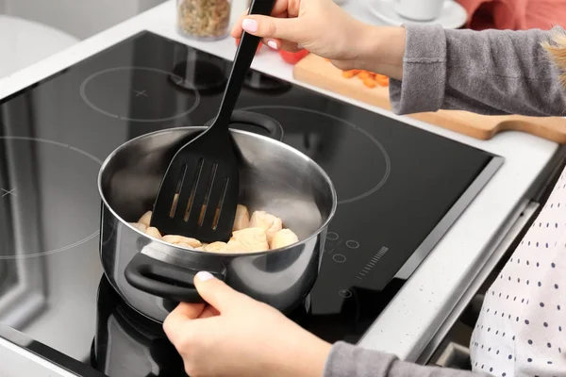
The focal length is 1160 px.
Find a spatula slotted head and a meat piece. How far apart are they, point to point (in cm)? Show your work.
Spatula slotted head: at (200, 190), depth ≈ 104.6 cm
Meat piece: at (252, 238), depth ≈ 101.4 cm
Difference across the image ≈ 6.4 cm
Depth difference = 104.6 − 101.4 = 3.2 cm
Distance = √(difference across the image² + depth difference²) = √(6.4² + 3.2²) = 7.2 cm
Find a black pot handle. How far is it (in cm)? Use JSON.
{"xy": [163, 279], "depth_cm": 91.6}
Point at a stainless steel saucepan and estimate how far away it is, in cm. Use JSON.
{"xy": [179, 266], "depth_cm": 90.7}
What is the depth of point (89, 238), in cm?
106.4
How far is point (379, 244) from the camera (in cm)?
112.0
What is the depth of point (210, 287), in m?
0.907
